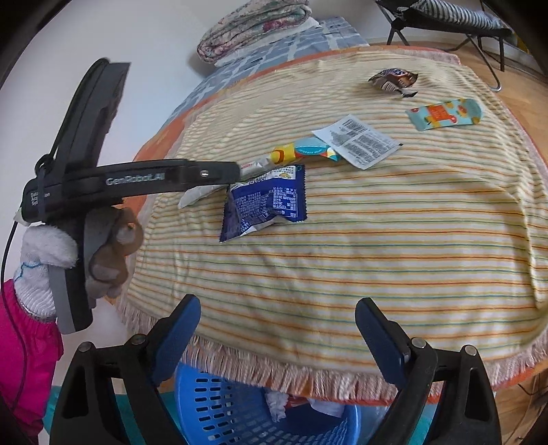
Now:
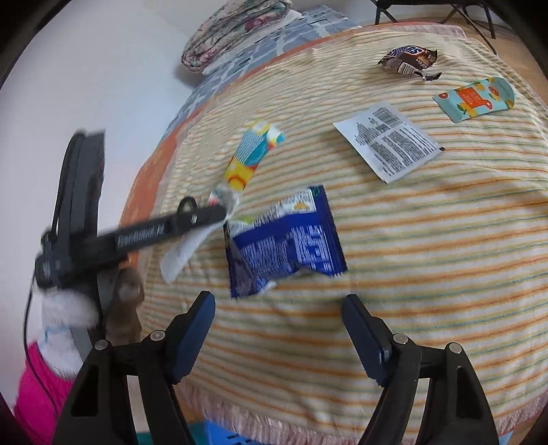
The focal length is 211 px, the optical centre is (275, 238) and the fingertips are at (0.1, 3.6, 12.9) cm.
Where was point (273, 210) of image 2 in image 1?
[265, 175]
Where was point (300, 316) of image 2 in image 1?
[275, 256]
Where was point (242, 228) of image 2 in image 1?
[240, 185]
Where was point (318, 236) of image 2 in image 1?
[292, 195]
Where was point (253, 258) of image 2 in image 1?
[243, 206]
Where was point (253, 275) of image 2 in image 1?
[240, 219]
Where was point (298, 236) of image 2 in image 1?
[277, 192]
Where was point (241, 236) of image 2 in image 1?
[238, 190]
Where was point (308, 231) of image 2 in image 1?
[285, 191]
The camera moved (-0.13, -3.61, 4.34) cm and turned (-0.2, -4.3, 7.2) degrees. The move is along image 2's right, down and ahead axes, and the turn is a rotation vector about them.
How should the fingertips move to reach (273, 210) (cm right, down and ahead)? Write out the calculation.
Same point in image 1: (265, 175)
Lens distortion: small
Corrected for the turn = (265, 175) rotated by (0.2, 4.3, -7.2) degrees = (273, 175)
Parallax in y = 175 - 210 = -35 px
Pixels from centre = 175 - 238 = -63 px
Depth = (focal length * move down - pixels from centre * move ahead) / parallax = (211 * (-3.61) - (-63) * 4.34) / (-35) = (-761.71 - (-273.42)) / (-35) = -488.29 / (-35) = 14.0 cm
Right of the camera = (x - centre x) * depth / focal length = (273 - 275) * 14.0 / 211 = -0.1 cm
Down from the camera = (y - centre y) * depth / focal length = (210 - 238) * 14.0 / 211 = -1.9 cm
From the fingertips = (right, down, depth) - fingertips = (-0.1, -1.9, 14.0) - (0.1, 3.6, 12.9) = (-0.2, -5.5, 1.1) cm
If I closed now, would that point be between the fingertips? no
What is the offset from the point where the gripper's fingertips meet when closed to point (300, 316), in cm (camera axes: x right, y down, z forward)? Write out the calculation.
Same point in image 1: (275, 256)
Lens distortion: small
Corrected for the turn = (275, 256) rotated by (0.2, 4.3, -7.2) degrees = (293, 254)
Parallax in y = 254 - 316 = -62 px
Pixels from centre = 254 - 238 = 16 px
Depth = (focal length * move down - pixels from centre * move ahead) / parallax = (211 * (-3.61) - 16 * 4.34) / (-62) = (-761.71 - 69.44) / (-62) = -831.15 / (-62) = 13.4 cm
Right of the camera ≈ 1.7 cm
Down from the camera ≈ 5.2 cm
From the fingertips = (right, down, depth) - fingertips = (1.7, 5.2, 13.4) - (0.1, 3.6, 12.9) = (1.6, 1.6, 0.5) cm
If I closed now, would that point be between the fingertips? maybe
